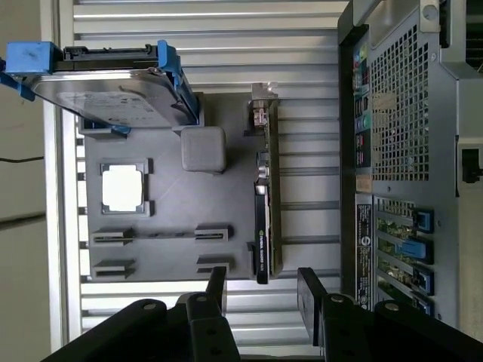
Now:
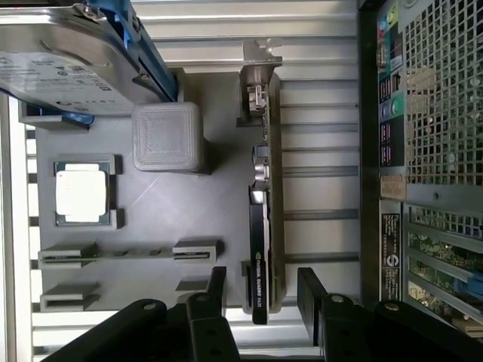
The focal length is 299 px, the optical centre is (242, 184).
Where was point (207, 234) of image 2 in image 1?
[220, 221]
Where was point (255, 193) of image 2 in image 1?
[258, 187]
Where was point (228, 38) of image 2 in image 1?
[236, 65]
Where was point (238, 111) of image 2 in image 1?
[245, 125]
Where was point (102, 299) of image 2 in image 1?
[137, 272]
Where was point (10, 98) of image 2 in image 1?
[63, 113]
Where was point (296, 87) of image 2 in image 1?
[290, 104]
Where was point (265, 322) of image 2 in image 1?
[266, 281]
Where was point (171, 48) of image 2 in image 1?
[191, 73]
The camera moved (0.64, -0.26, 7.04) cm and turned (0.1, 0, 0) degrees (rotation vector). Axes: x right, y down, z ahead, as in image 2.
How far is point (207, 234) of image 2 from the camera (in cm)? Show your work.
Match in image 1: (220, 221)
Lens distortion: small
Corrected for the turn = (220, 221) rotated by (-0.1, 0, 0) degrees = (220, 222)
Shift in x = 220 - 207 = 13 px
Pixels from centre = 220 - 242 = -22 px
Depth = (focal length × move right - pixels from centre × move ahead) / shift = (299 × 0.64 - (-22) × 7.04) / 13 = (191.36 - (-154.88)) / 13 = 346.24 / 13 = 26.6 cm
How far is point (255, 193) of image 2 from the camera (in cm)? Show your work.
Match in image 1: (258, 187)
Lens distortion: small
Corrected for the turn = (258, 187) rotated by (-0.1, 0, 0) degrees = (258, 188)
Shift in y = 188 - 193 = -5 px, too small to triangulate
Depth by eye ≈ 19.3 cm
